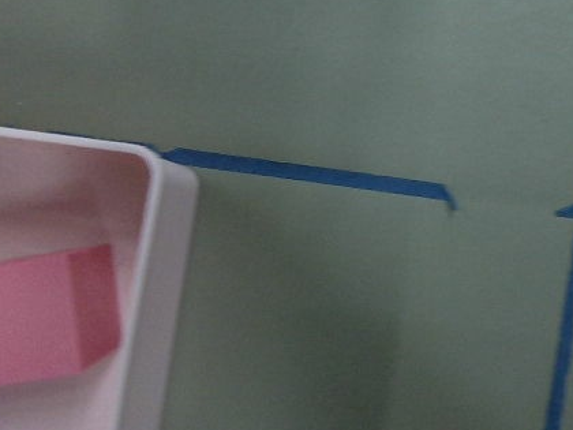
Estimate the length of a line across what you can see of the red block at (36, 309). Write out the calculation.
Actual size ≈ 6.3 cm
Edges: (28, 256), (47, 378)
Apparent size = √((47 − 28)² + (378 − 256)²) = 123 px
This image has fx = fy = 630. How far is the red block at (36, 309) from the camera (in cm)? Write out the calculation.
Depth = focal length × actual size / apparent size = 630 × 6.3 / 123 = 32.3 cm
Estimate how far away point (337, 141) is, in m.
0.39
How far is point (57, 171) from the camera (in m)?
0.39
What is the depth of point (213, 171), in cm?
38.9
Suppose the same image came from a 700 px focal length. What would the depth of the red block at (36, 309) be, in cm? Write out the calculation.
Depth = focal length × actual size / apparent size = 700 × 6.3 / 123 = 35.9 cm
